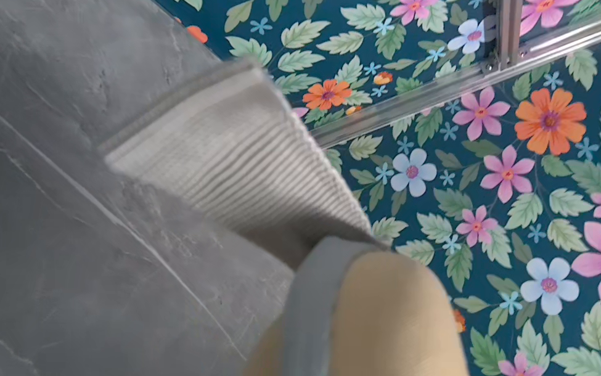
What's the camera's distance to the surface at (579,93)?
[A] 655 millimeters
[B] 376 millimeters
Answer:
[A] 655 millimeters
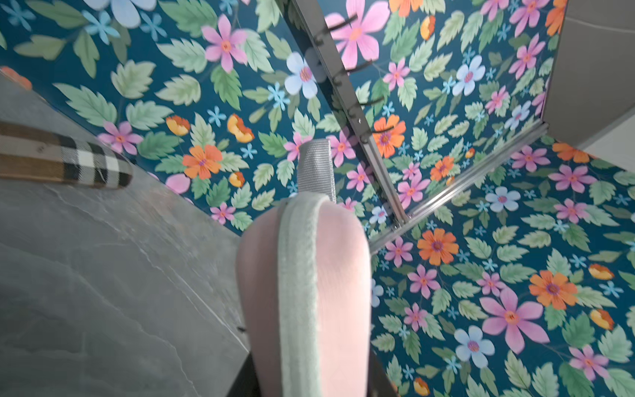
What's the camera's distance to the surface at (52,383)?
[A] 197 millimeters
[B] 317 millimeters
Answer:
[A] 197 millimeters
